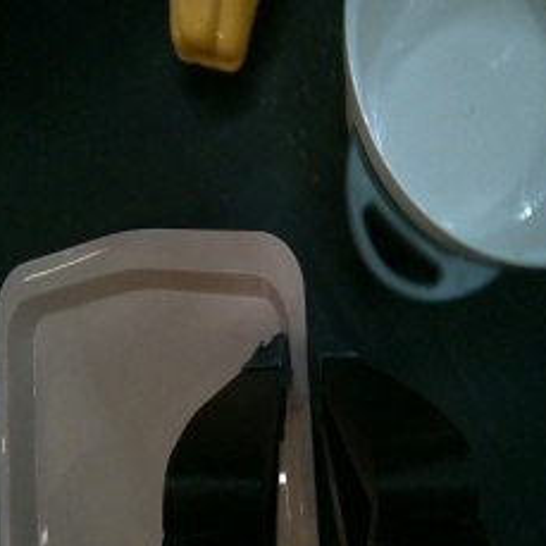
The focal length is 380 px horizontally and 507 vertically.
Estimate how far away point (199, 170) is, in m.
0.179
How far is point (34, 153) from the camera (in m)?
0.192
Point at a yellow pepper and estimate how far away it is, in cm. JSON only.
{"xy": [215, 34], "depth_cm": 15.3}
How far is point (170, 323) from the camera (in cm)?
16.6
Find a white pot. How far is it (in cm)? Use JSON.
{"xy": [463, 125], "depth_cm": 16.3}
